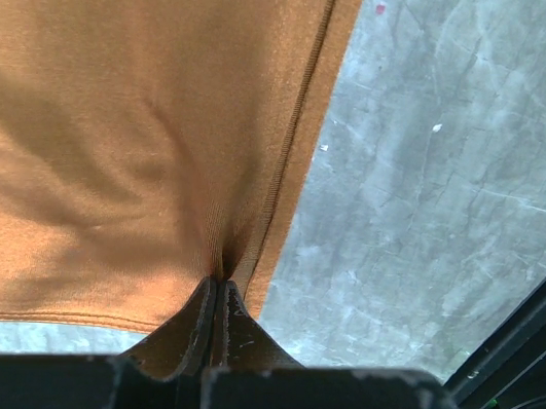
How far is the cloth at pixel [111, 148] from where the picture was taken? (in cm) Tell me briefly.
13 centimetres.
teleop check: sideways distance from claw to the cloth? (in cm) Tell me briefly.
About 3 centimetres to the left.
